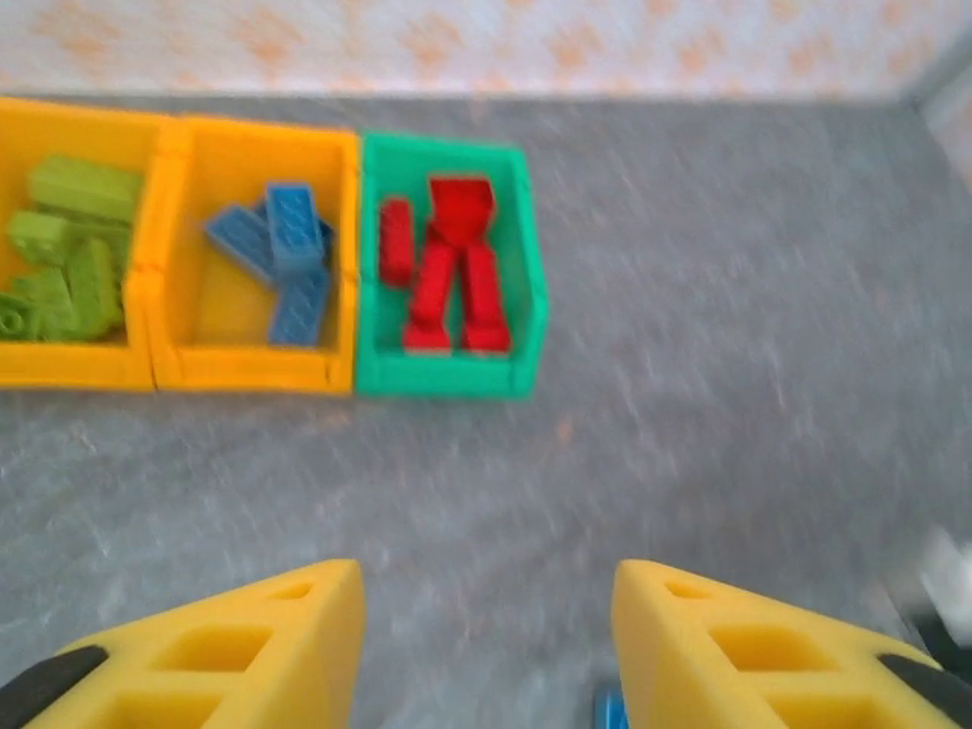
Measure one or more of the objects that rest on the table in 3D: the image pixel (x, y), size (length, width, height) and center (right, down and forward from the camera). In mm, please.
1. yellow plastic bin: [208, 319]; [176, 121, 80]; [-151, -67, 406] mm
2. green plastic bin: [392, 164]; [180, 120, 79]; [-31, -64, 433] mm

